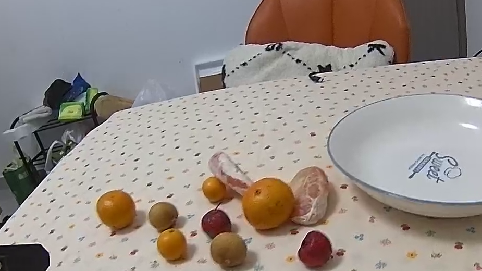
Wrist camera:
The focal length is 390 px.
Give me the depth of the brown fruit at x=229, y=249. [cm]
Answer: 27.9 centimeters
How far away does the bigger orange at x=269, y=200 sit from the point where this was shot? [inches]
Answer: 11.8 inches
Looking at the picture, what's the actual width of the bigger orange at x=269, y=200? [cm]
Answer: 4.1 centimeters
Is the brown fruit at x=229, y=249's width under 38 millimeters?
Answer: Yes
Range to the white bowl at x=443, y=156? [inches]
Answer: 13.8 inches
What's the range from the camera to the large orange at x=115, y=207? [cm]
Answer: 34.8 centimeters
